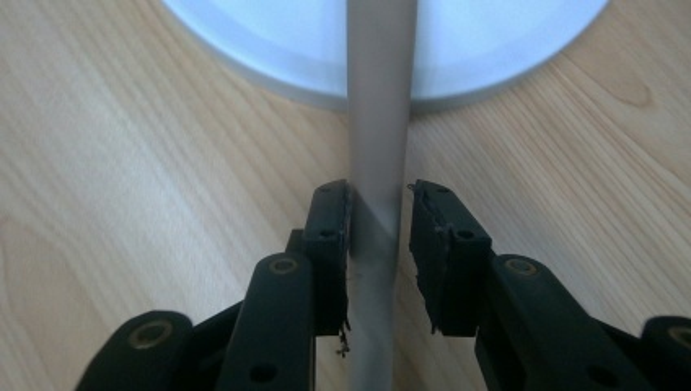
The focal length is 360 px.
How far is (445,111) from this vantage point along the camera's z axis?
13.4 cm

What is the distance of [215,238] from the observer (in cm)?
12.4

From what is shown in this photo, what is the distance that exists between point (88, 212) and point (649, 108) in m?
0.214

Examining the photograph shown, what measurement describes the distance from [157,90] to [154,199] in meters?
0.041

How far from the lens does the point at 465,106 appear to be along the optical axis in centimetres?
13.5

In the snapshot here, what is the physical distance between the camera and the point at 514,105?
0.445ft

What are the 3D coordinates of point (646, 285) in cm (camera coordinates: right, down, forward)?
(11.0, 3.3, 12.9)

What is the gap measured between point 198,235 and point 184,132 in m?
0.038

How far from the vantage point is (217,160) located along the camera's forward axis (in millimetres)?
128

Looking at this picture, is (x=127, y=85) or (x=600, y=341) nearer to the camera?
(x=600, y=341)

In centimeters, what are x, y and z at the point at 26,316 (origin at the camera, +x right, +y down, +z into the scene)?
(-10.7, 4.1, 11.9)

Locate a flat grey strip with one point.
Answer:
(377, 163)

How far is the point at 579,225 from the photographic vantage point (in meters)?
0.131

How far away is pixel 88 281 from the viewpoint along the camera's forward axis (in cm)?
12.1

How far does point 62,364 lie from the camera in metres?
0.117

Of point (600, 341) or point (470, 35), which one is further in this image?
point (470, 35)

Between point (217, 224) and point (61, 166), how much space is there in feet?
0.197
